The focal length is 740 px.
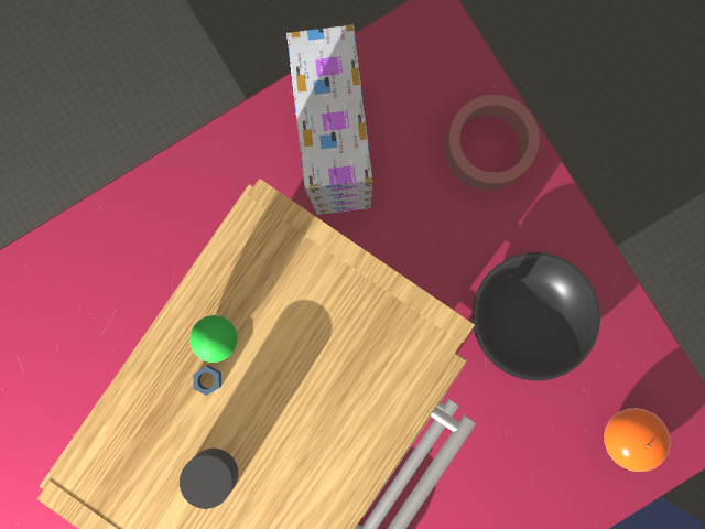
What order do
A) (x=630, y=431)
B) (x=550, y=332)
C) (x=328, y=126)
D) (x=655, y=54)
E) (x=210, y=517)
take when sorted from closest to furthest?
(x=210, y=517)
(x=328, y=126)
(x=630, y=431)
(x=550, y=332)
(x=655, y=54)

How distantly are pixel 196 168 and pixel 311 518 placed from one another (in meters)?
0.514

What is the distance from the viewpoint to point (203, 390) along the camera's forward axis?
0.467 m

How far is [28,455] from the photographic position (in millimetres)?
859

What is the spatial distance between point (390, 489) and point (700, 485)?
48.05 inches

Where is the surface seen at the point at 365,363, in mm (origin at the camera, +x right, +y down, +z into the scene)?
(8, 63, 475)

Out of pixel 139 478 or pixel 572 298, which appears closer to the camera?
pixel 139 478

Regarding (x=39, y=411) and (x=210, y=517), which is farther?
(x=39, y=411)

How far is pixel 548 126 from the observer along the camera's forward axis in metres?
1.617

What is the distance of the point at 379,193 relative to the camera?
34.28 inches

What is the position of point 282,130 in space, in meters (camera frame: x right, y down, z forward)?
(-0.082, -0.158, 0.877)

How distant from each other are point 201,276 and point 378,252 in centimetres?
40.8

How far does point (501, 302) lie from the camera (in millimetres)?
857

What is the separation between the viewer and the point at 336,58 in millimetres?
685

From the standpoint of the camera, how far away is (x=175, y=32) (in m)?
1.641

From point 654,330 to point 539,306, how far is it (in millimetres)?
136

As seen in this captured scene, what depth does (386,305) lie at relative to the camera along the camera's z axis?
0.477 m
